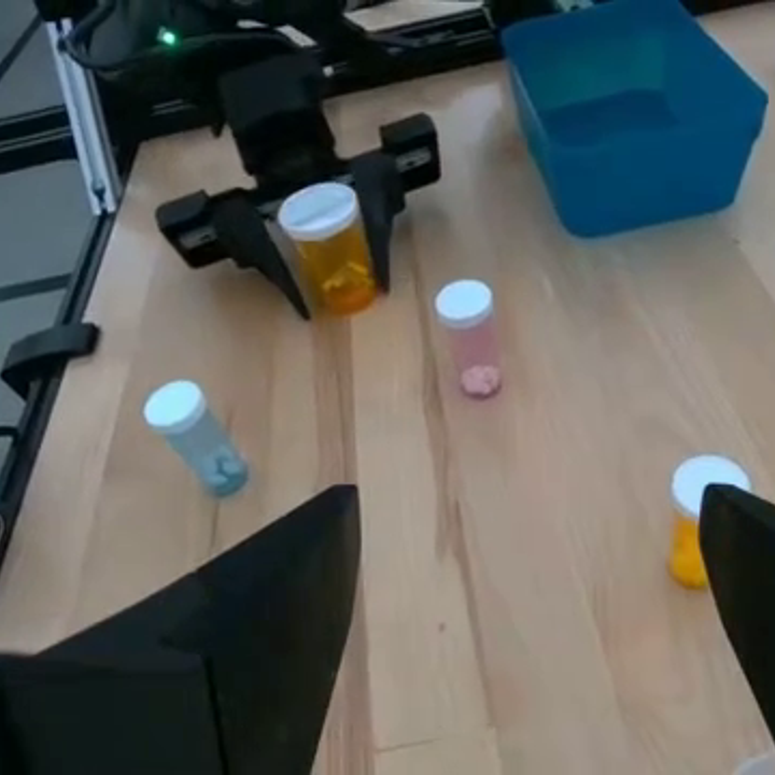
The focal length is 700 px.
What planar move lines the claw up with the round white cap near x=317, y=214, no forward motion? Report lengths in inches. -> Left by 3.6 inches, up by 0.5 inches
Determine the axial distance between the fingertips and the round white cap near x=317, y=214. Report lengths in inches. -> 11.7 inches
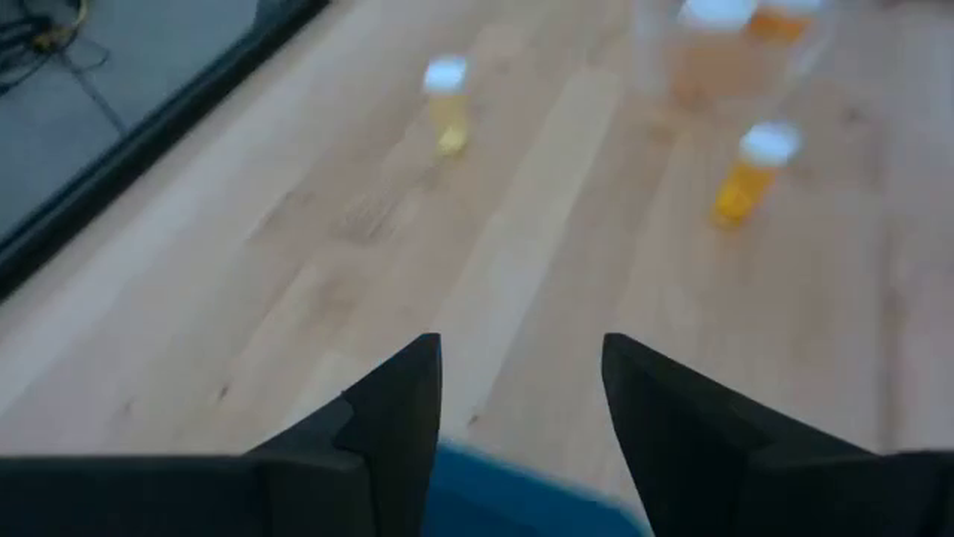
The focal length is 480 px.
What planar move lines the claw up with the white cap near x=444, y=75, no forward motion? Report lengths in inches. -> Left by 1.3 inches, up by 2.7 inches
Determine the axial distance between the fingertips and the white cap near x=444, y=75. Report lengths in inches. -> 9.1 inches
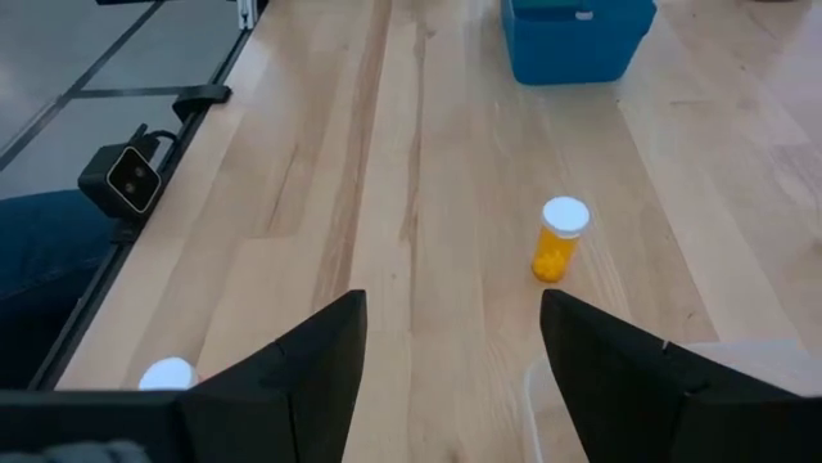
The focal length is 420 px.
Determine the axial distance between the fingertips and the white cap near x=567, y=216. Report lengths in inches. -> 5.2 inches
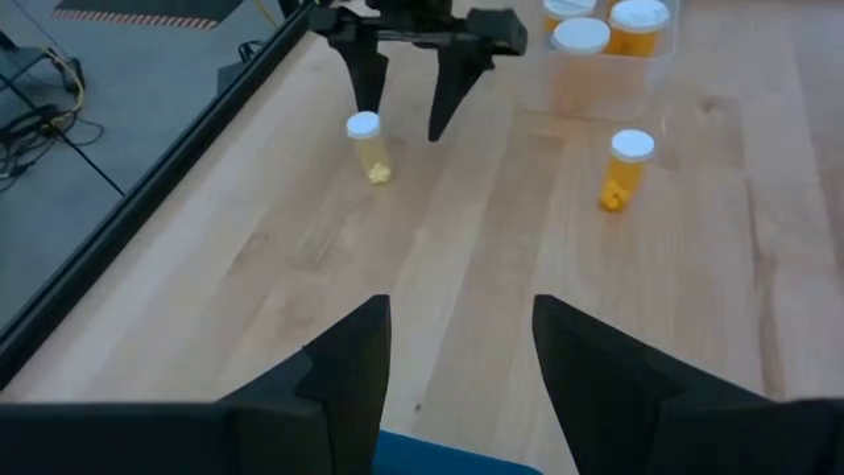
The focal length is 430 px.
Determine the axial distance between the fingertips and the pill bottle near x=364, y=123. Report lengths in inches. -> 9.7 inches
